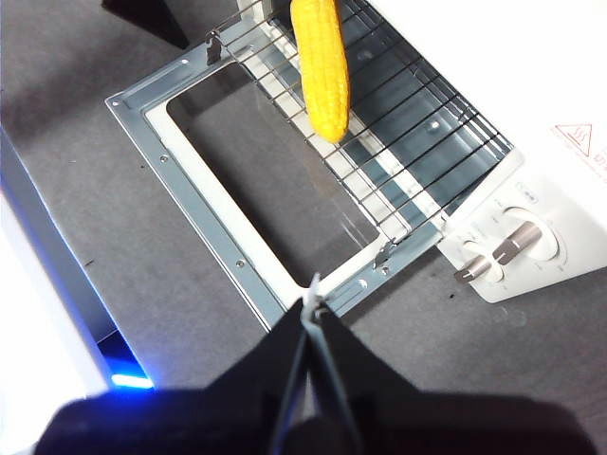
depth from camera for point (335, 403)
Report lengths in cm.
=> about 8.7 centimeters
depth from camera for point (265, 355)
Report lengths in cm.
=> about 9.2 centimeters
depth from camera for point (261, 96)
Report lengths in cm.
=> about 44.9 centimeters
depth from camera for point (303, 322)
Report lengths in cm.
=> about 11.0 centimeters
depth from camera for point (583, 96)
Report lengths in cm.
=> about 20.9 centimeters
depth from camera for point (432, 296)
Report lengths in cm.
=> about 38.8 centimeters
